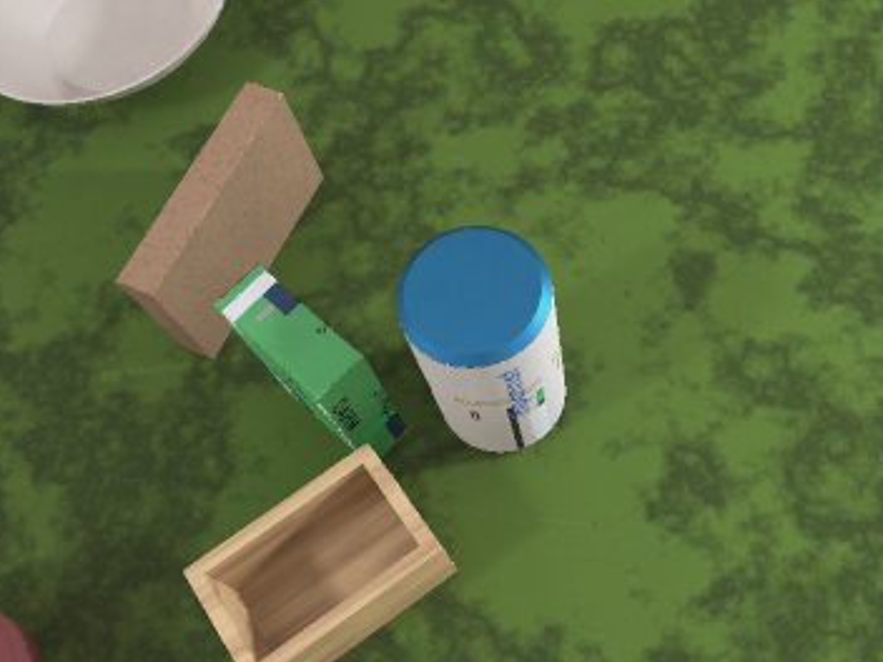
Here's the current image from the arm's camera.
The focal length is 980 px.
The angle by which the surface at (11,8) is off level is 42°.
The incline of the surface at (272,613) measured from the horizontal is 1°.
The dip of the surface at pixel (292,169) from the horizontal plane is 90°.
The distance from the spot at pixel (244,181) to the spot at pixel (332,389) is 14.9 cm.
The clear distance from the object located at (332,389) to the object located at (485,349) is 2.0 cm.
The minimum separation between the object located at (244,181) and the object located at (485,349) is 12.4 cm.
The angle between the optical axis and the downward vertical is 27°.
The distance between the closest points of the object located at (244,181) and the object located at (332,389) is 4.4 cm.
